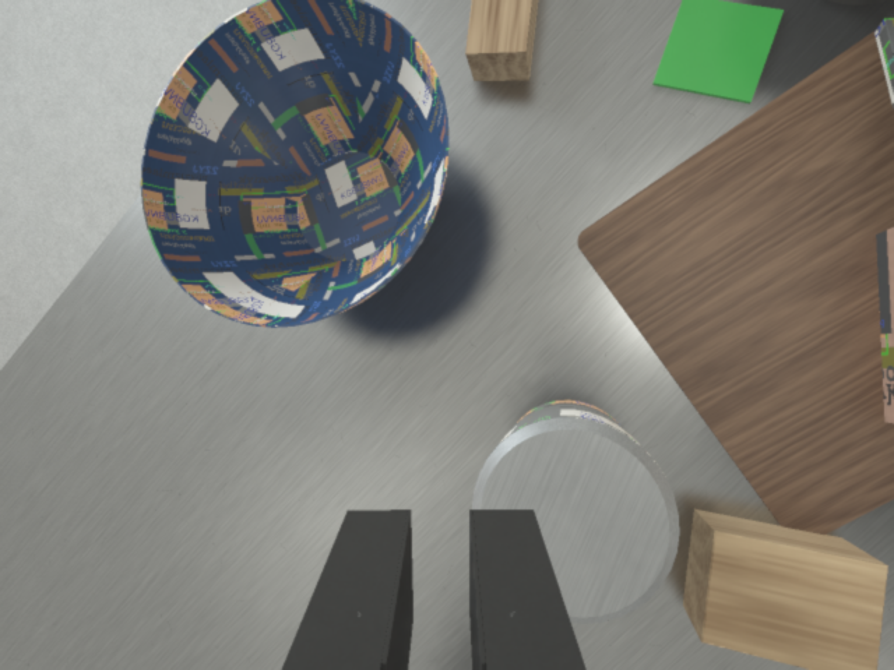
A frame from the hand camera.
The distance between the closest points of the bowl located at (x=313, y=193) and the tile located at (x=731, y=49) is 13.4 cm.
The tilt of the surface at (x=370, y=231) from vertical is 90°.
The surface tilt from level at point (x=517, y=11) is 0°.
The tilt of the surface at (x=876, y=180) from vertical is 90°.
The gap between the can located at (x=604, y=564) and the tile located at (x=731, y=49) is 18.9 cm.
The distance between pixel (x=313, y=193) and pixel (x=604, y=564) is 27.4 cm.
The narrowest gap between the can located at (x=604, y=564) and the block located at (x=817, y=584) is 3.3 cm.
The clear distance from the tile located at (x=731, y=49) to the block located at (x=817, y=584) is 22.7 cm.
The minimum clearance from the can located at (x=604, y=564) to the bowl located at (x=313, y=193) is 8.8 cm.
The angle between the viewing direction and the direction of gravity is 14°.
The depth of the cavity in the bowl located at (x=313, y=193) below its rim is 7.6 cm.
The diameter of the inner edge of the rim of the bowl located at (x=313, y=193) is 16.9 cm.
